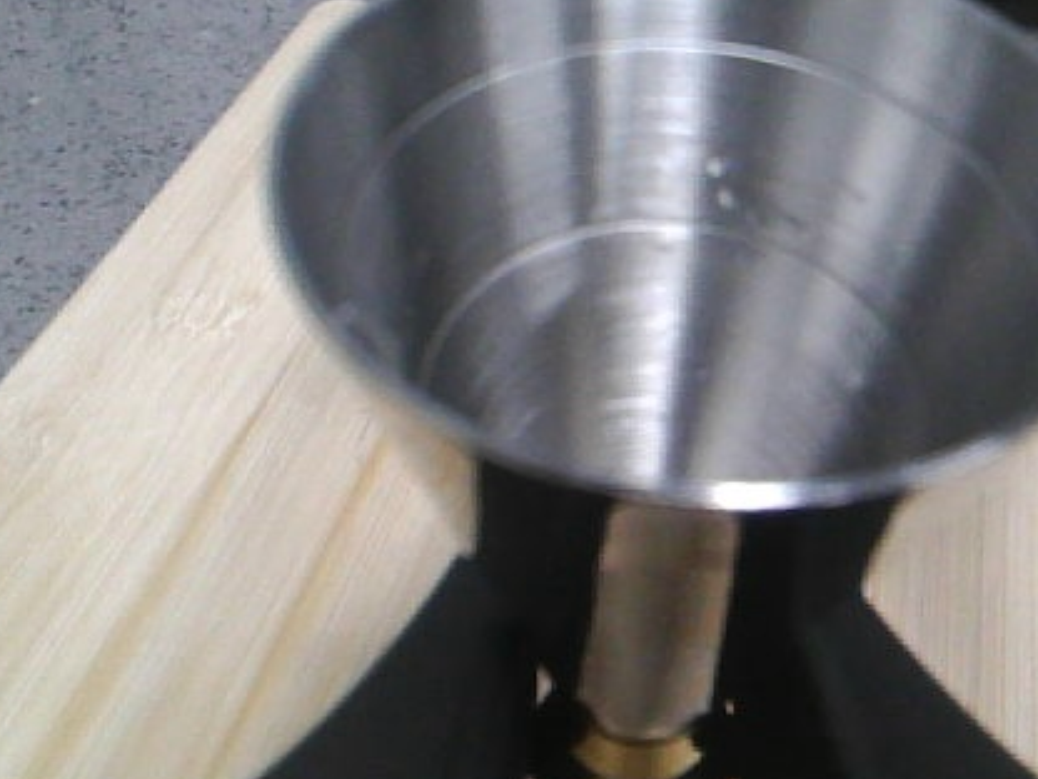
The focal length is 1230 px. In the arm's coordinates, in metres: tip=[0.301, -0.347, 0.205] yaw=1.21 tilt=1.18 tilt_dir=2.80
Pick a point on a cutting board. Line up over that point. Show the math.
Cutting board: pixel (178, 533)
Going straight down, the gripper lands at: (643, 596)
Gap right in the picture ≈ -0.077 m
Gap up in the picture ≈ 0.053 m
Picture right, in the arm's axes = (cos(yaw), sin(yaw)) = (cos(1.21), sin(1.21)) = (0.353, 0.936)
Picture up, in the arm's axes = (-sin(yaw), cos(yaw)) = (-0.936, 0.353)
Move = gap right × picture right + gap up × picture up = -0.077 × (0.353, 0.936) + 0.053 × (-0.936, 0.353) = (-0.077, -0.053) m
Target = tip + move = (0.301, -0.347) + (-0.077, -0.053) = (0.224, -0.400) m
Distance to move = √((-0.077)² + (-0.053)²) = 0.093 m
Lined up already (within 0.02 m)? 0.093 ≥ 0.02, so no
